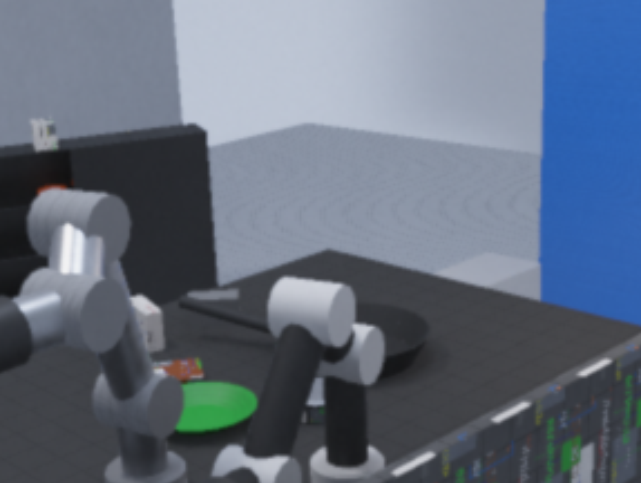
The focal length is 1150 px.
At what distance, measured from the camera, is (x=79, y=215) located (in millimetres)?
1172

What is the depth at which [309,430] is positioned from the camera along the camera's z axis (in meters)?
1.525

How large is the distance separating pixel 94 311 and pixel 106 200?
0.145 metres

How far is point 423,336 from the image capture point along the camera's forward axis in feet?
5.746

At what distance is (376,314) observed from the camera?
1.848m

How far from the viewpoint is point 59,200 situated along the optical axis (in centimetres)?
119.6

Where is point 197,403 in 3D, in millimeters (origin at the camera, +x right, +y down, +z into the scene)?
(-172, 228, 1605)

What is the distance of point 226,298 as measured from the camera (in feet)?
6.211

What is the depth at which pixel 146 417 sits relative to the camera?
1292 millimetres

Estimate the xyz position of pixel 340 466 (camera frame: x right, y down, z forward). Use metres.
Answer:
(0.024, 0.263, 1.349)

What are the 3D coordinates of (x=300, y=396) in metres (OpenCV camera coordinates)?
(-0.021, 0.163, 1.210)

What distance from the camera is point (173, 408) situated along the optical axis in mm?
1335

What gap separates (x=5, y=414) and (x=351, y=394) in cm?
56.3

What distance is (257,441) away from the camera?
1.194m
